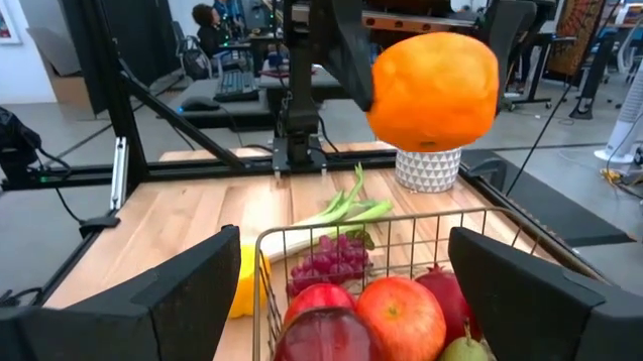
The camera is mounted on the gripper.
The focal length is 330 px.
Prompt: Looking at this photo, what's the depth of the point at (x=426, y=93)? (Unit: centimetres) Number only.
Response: 16.7

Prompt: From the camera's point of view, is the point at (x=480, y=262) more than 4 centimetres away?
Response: Yes.

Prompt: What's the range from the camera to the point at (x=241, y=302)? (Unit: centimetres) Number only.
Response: 37.1

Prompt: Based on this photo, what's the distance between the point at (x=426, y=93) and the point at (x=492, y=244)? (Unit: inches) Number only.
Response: 3.9

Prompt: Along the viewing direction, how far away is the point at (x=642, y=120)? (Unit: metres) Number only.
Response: 2.732

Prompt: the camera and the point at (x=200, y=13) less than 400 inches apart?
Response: Yes.

